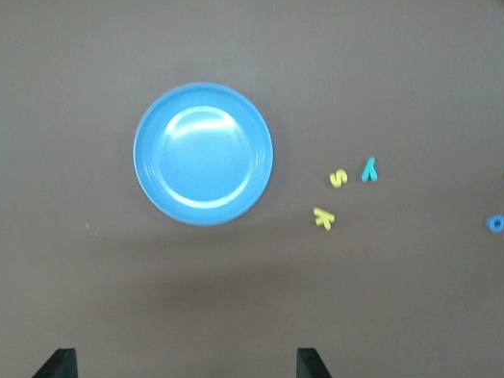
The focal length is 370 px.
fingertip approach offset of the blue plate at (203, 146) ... 39 centimetres
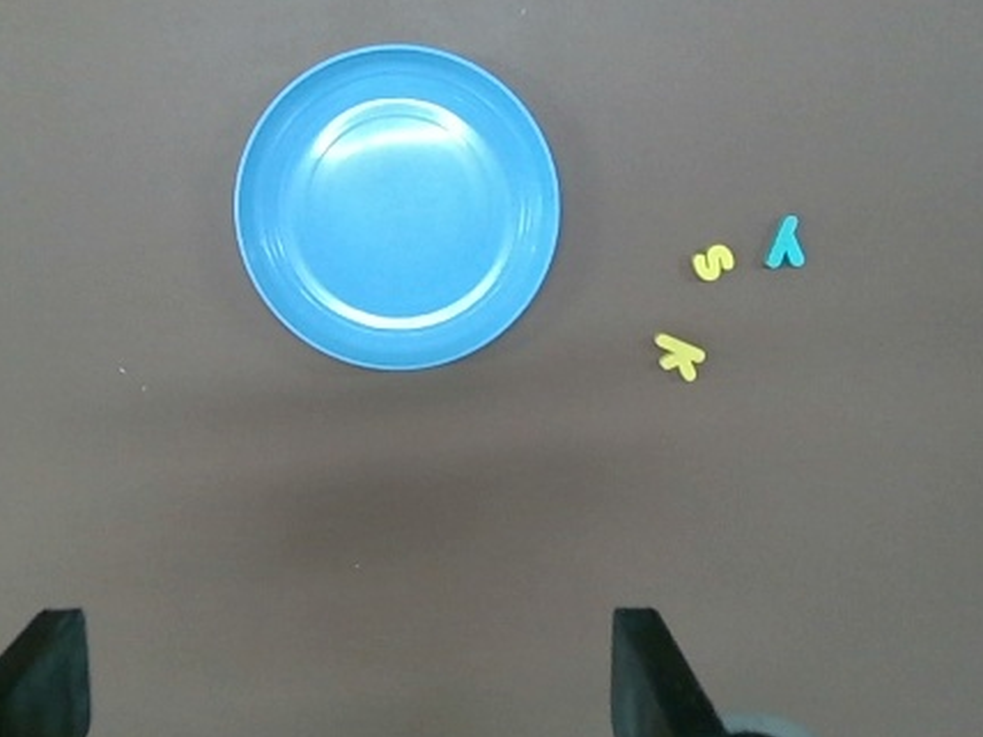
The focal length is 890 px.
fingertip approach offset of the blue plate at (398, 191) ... 40 centimetres
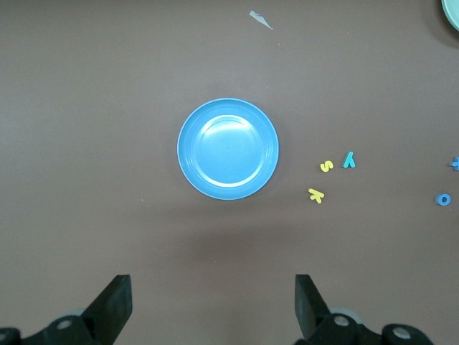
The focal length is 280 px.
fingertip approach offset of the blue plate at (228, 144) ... 40 centimetres
